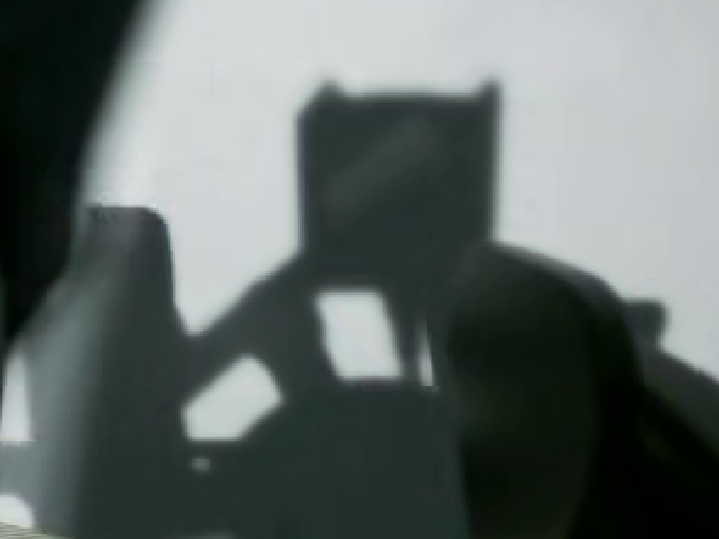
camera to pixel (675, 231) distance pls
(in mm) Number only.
210
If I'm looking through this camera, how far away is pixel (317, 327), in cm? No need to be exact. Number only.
21
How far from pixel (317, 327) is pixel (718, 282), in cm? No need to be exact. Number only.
9
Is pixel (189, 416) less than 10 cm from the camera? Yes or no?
no
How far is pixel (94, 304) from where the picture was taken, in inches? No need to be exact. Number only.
8
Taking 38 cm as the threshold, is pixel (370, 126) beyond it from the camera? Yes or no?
no
